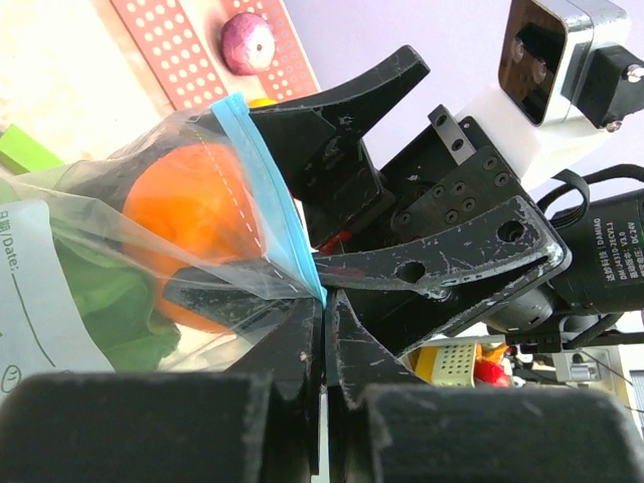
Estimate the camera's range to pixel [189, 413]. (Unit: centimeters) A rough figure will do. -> 3
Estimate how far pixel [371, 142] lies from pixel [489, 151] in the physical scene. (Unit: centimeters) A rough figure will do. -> 65
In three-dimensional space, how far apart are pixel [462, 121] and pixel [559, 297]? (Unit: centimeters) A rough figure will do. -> 11
